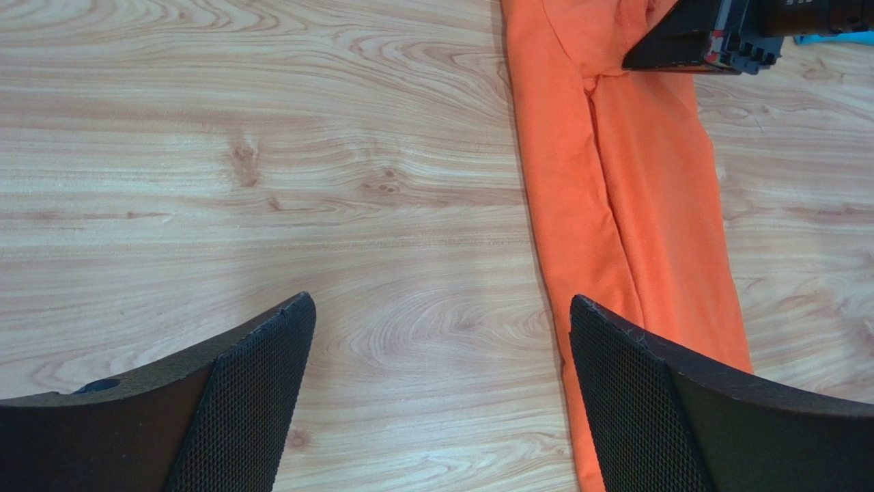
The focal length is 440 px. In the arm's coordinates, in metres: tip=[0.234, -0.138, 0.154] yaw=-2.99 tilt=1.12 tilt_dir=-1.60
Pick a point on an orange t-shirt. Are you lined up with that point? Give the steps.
Orange t-shirt: at (616, 205)
Spot straight below the gripper: (360, 324)
Offset right in the image ≈ 0.204 m
Offset up in the image ≈ 0.101 m
Image right, in the arm's axes = (cos(yaw), sin(yaw)) = (cos(-2.99), sin(-2.99)) = (-0.989, -0.151)
Image up, in the arm's axes = (-sin(yaw), cos(yaw)) = (0.151, -0.989)
Move = offset right × image right + offset up × image up = 0.204 × (-0.989, -0.151) + 0.101 × (0.151, -0.989) = (-0.187, -0.131) m
New position = tip + move = (0.234, -0.138) + (-0.187, -0.131) = (0.047, -0.269) m
Distance to move = √((-0.187)² + (-0.131)²) = 0.228 m
Lined up (within 0.02 m)? 0.228 ≥ 0.02, so no
